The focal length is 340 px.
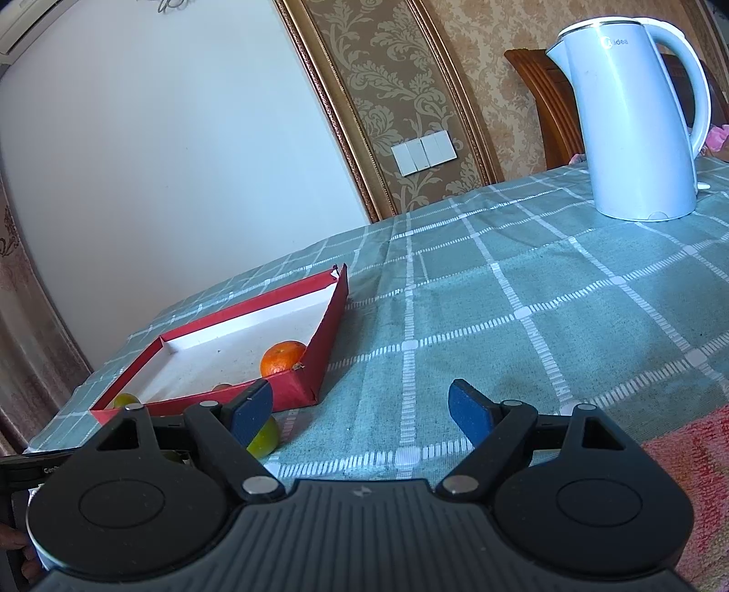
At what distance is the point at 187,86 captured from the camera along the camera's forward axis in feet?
2.585

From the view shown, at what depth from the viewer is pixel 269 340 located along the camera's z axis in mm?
369

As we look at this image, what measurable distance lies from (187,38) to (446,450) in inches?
48.21

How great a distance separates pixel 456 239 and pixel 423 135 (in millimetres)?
581

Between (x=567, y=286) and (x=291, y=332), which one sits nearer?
(x=567, y=286)

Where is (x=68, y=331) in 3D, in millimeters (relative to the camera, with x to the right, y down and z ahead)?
(-1146, 108, 968)

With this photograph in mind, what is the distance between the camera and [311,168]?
935 millimetres

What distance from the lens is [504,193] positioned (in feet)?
1.819

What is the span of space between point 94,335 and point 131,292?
278mm

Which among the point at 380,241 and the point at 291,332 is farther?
the point at 380,241

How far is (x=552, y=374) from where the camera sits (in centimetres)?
17.3

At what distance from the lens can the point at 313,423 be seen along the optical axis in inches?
8.72

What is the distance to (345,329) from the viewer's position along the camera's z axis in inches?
12.99

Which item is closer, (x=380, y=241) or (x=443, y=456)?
(x=443, y=456)

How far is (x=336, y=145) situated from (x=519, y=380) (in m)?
0.912

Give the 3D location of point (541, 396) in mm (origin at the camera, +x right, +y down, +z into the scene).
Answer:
(99, 51, 164)

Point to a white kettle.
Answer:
(633, 123)

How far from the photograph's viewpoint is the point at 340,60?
75.9 cm
